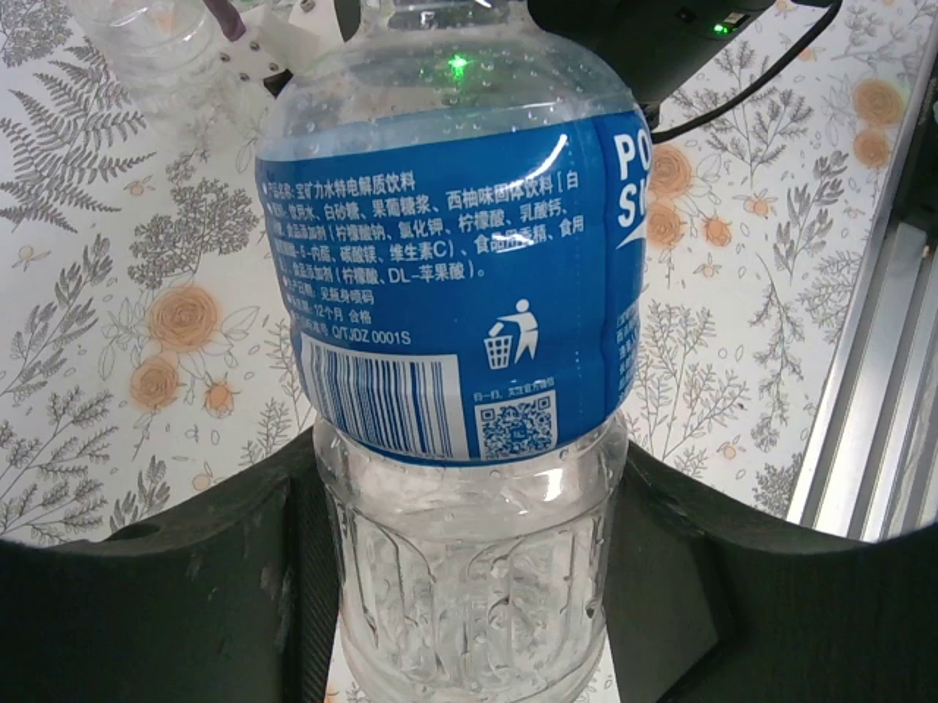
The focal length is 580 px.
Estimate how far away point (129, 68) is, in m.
0.293
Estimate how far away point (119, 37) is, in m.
0.273
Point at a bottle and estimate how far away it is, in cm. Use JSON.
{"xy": [455, 167], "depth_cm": 6.8}
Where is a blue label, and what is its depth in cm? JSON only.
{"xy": [460, 277], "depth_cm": 7.2}
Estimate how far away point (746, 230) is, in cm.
38.7
